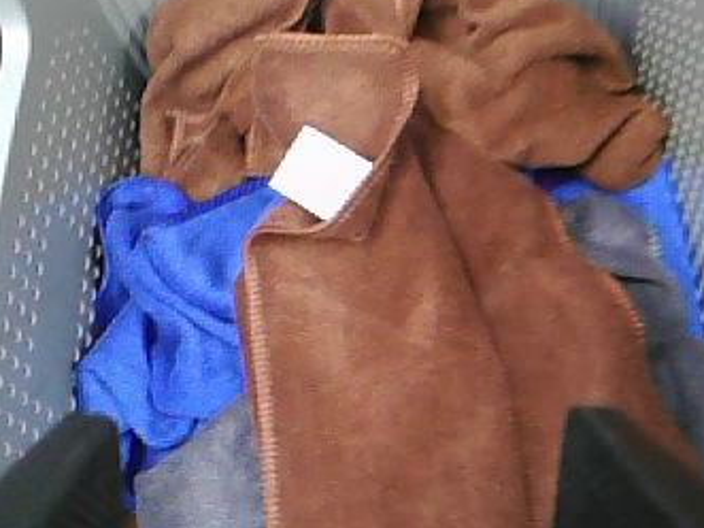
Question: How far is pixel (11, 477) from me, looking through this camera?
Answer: 9.9 centimetres

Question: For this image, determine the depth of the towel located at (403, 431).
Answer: 36.8 centimetres

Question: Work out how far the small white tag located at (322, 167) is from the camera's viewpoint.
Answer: 37.8 centimetres

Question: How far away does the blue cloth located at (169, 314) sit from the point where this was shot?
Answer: 42.1 centimetres

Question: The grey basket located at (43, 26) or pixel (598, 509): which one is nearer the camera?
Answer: Pixel (598, 509)

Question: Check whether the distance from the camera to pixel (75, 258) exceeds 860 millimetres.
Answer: Nope

